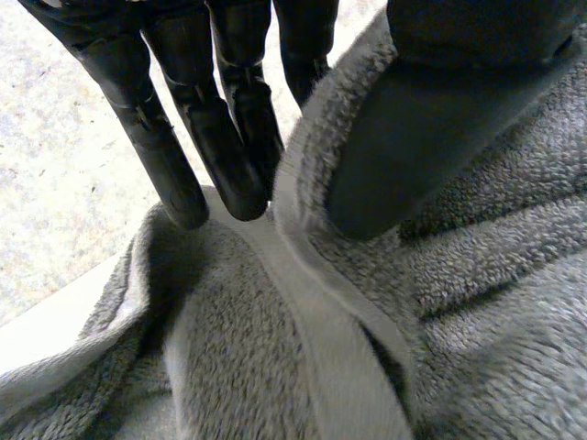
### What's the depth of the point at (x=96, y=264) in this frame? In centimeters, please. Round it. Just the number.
54

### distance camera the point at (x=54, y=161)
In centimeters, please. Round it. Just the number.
50

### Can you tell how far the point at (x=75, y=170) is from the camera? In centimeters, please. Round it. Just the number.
51

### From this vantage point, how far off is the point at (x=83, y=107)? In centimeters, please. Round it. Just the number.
51

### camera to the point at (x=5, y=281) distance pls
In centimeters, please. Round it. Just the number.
49

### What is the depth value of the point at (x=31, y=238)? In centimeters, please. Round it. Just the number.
50

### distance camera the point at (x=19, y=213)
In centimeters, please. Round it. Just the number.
49

